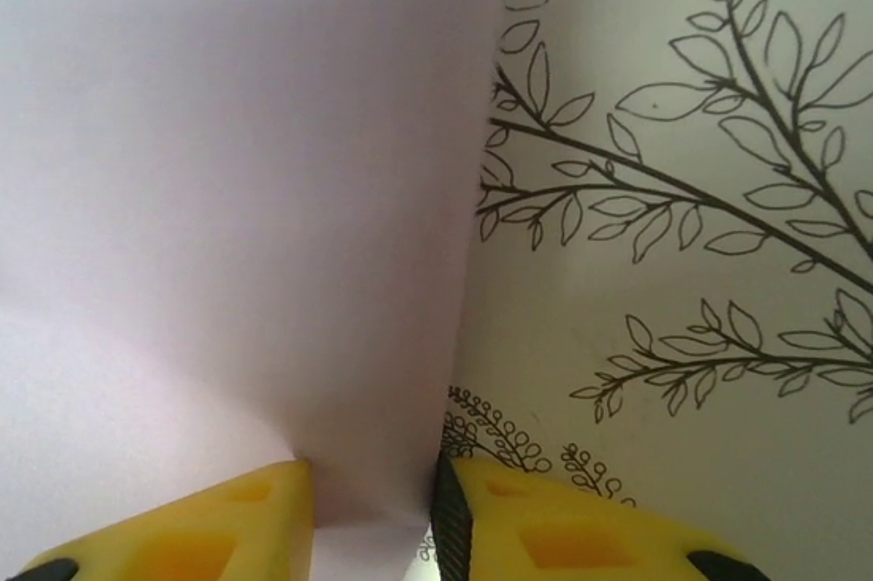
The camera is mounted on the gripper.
1. What's the remaining forward stroke to the paper near [173, 108]? Reply in plain English.
About 21 mm along the axis.
2. Looking down from my wrist, is the paper near [173, 108] off to my left?
yes
3. Seen from my wrist camera, is the paper near [173, 108] above or below my line, and how far? Reply in plain English.
53 mm up.
